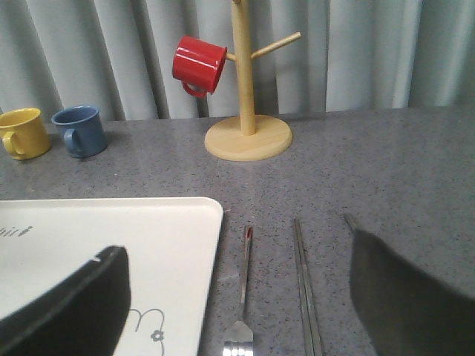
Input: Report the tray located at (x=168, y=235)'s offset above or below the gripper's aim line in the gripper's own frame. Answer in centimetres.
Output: Go 15.4 centimetres down.
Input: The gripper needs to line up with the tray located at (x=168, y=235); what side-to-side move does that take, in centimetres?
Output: 8.3 centimetres to the left, approximately.
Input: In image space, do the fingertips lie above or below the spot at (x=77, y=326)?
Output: The fingertips appear above the spot at (x=77, y=326) in the picture.
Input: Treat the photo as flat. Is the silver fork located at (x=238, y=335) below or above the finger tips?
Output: The silver fork located at (x=238, y=335) appears below the finger tips in the photo.
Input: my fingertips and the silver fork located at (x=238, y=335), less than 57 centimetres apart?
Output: yes
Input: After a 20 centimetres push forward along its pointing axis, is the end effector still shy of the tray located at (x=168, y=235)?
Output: yes
